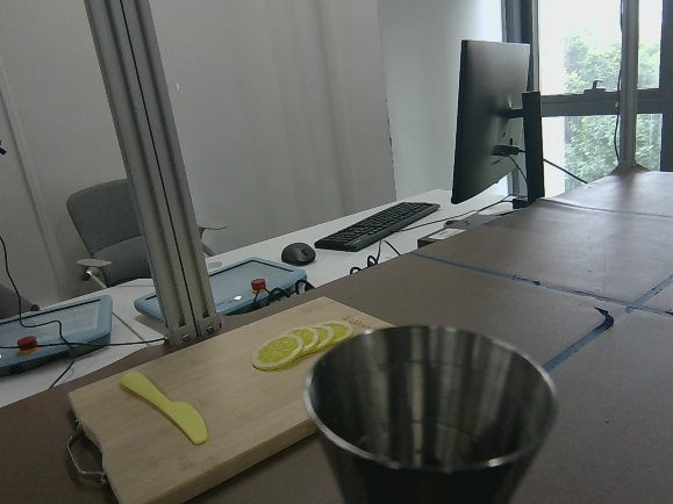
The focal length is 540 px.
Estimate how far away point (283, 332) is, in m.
0.651
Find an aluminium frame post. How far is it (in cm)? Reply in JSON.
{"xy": [117, 5], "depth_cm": 57.4}
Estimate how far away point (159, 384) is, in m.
0.560
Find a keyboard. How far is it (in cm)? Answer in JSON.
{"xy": [401, 214], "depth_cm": 157.9}
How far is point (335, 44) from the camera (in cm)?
255.4
